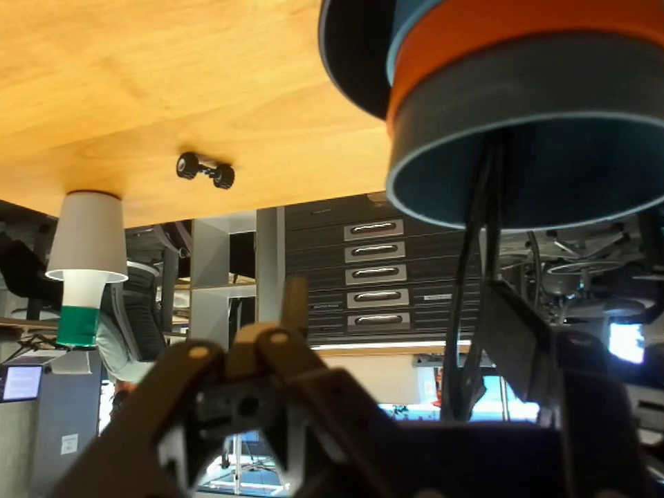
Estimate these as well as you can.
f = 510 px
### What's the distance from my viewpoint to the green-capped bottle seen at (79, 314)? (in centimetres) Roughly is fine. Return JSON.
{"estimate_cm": 47}

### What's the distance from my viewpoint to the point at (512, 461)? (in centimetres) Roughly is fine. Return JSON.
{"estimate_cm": 9}

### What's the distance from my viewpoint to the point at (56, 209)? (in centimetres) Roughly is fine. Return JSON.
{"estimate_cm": 55}

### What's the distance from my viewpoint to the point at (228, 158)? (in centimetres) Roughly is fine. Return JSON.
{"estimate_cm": 43}

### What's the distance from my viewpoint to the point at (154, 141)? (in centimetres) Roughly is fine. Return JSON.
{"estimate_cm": 39}

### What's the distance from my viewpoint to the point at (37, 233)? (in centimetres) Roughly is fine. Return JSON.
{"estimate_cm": 287}

